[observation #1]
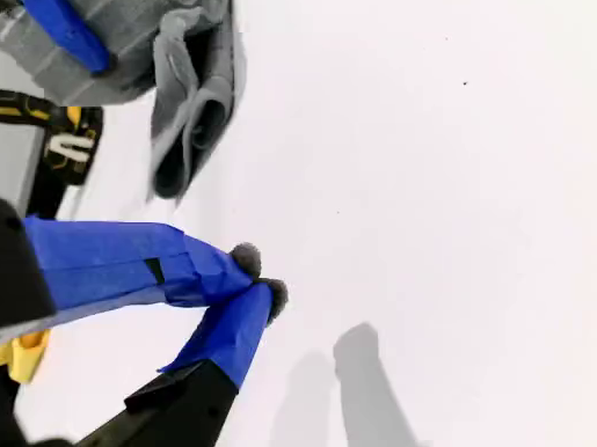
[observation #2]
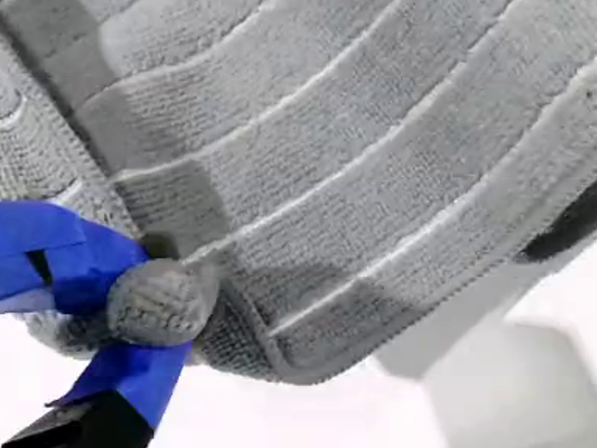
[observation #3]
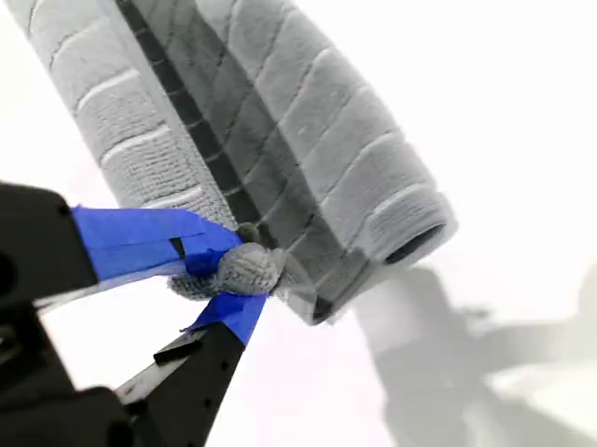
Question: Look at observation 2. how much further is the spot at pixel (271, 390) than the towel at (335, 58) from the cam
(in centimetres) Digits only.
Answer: 7.2

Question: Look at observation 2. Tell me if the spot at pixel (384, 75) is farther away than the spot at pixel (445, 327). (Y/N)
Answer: N

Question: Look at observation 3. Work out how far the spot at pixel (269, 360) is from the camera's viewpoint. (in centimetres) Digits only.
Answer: 24.6

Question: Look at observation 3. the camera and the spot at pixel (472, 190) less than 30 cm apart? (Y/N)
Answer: Y

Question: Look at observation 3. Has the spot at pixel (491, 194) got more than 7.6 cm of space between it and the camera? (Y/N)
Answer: Y

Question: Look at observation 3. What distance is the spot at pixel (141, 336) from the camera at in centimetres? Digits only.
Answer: 32.0

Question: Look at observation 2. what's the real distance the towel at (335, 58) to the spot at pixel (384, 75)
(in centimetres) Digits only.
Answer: 1.3

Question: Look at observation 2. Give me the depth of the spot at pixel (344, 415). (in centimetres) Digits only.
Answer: 22.1

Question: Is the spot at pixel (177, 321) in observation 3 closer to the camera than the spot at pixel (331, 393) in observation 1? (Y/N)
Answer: N

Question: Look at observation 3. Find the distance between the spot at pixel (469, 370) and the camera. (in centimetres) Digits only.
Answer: 18.4

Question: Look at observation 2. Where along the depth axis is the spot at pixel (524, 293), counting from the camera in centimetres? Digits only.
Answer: 17.7

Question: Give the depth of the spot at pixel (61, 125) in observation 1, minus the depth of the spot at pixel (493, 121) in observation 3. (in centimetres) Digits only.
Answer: 46.3

